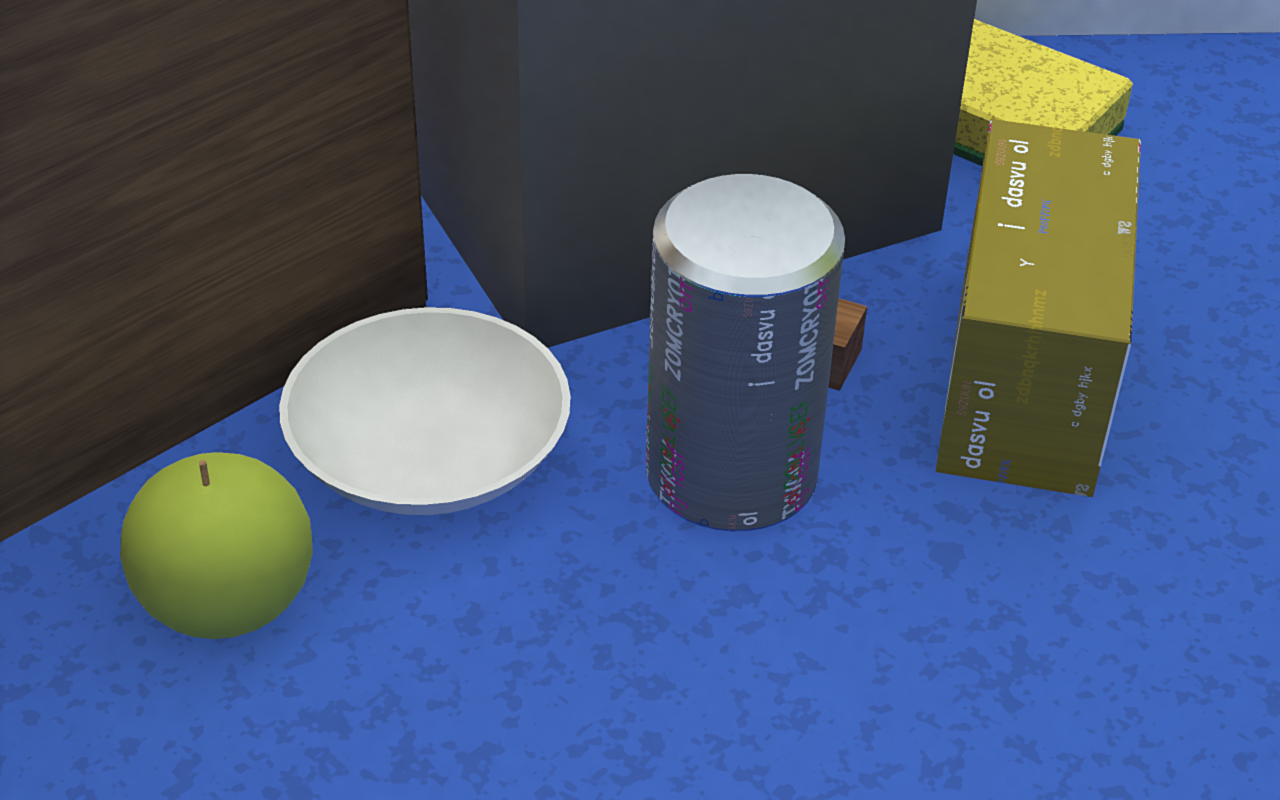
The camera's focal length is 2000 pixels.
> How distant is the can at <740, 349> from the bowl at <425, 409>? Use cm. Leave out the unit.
16.0
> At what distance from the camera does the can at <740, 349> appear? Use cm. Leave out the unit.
68.2
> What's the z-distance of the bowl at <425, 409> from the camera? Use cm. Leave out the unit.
78.7
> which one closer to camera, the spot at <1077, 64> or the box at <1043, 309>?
box at <1043, 309>
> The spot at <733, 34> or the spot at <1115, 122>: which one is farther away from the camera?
spot at <1115, 122>
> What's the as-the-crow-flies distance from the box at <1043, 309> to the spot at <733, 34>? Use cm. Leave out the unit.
15.8
